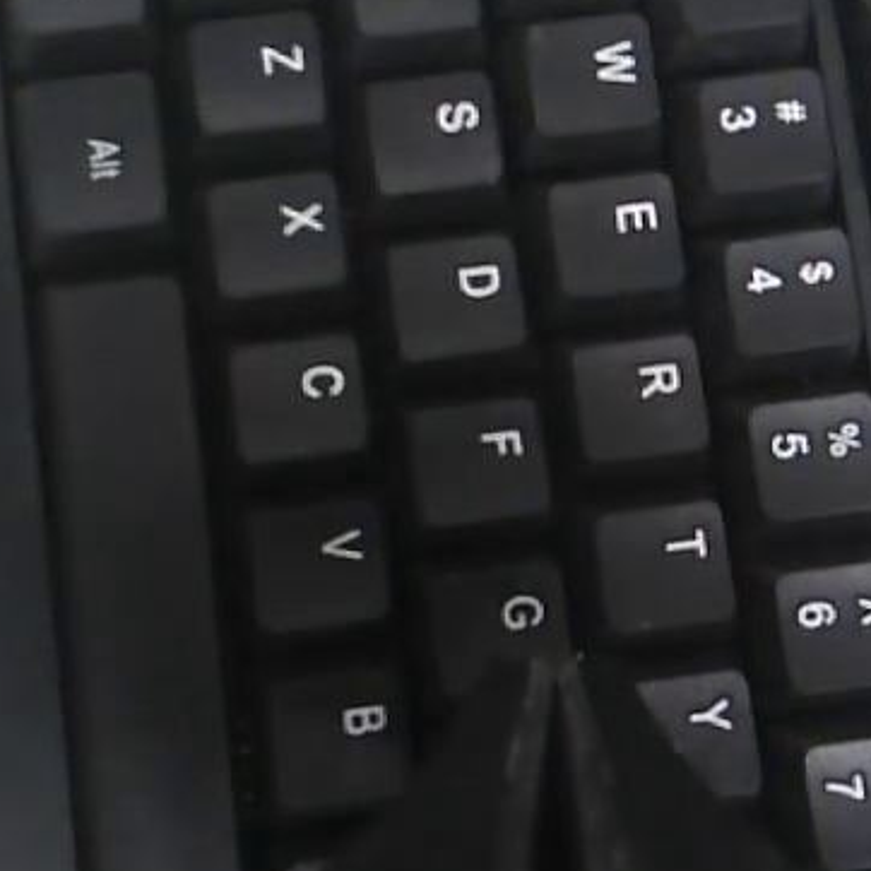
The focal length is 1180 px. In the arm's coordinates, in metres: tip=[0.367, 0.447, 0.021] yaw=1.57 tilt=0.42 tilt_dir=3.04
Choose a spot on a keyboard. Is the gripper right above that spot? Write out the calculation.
Keyboard: pixel (386, 318)
Where the gripper would land: (546, 788)
Offset right in the picture ≈ -0.018 m
Offset up in the picture ≈ 0.052 m
Picture right, in the arm's axes = (cos(yaw), sin(yaw)) = (cos(1.57), sin(1.57)) = (0.001, 1.000)
Picture up, in the arm's axes = (-sin(yaw), cos(yaw)) = (-1.000, 0.001)
Move = offset right * picture right + offset up * picture up = -0.018 * (0.001, 1.000) + 0.052 * (-1.000, 0.001) = (-0.052, -0.018) m
Goal = tip + move = (0.367, 0.447) + (-0.052, -0.018) = (0.315, 0.429) m
Length of the move = sqrt((-0.052)^2 + (-0.018)^2) = 0.055 m
Lined up (within 0.02 m)? 0.055 >= 0.02, so no
